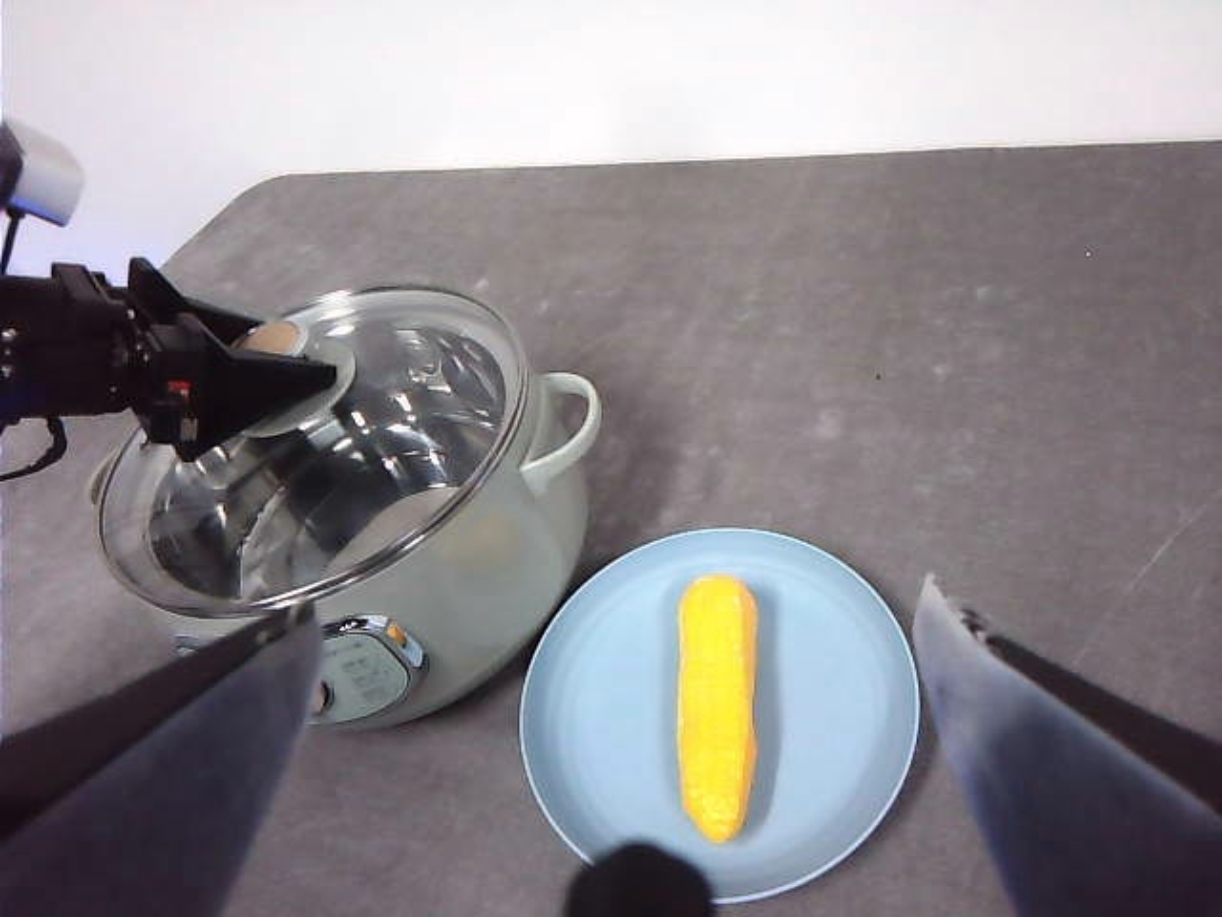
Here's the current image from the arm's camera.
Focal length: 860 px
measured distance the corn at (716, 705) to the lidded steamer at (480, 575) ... 13.2 cm
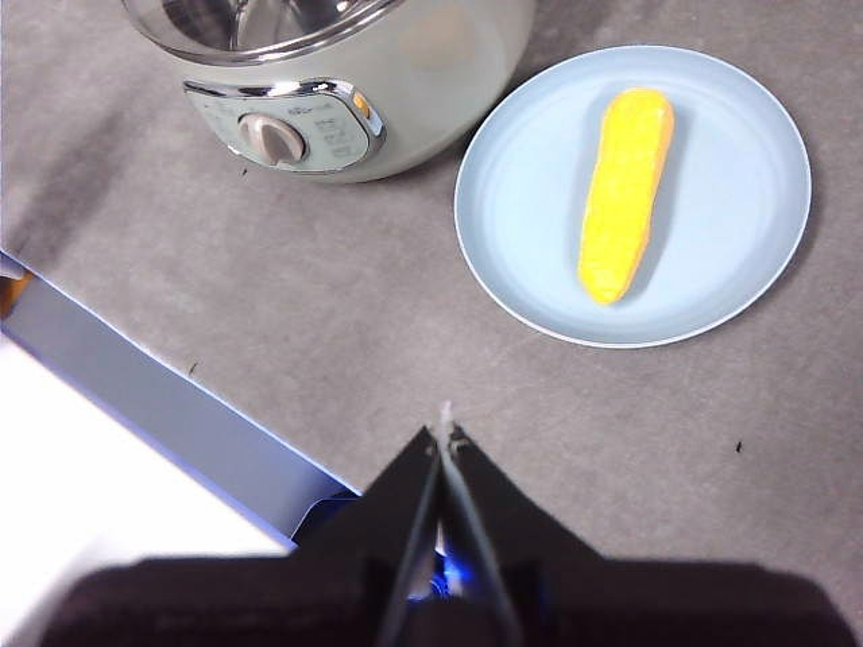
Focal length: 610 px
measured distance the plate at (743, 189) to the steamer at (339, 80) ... 24.0 cm
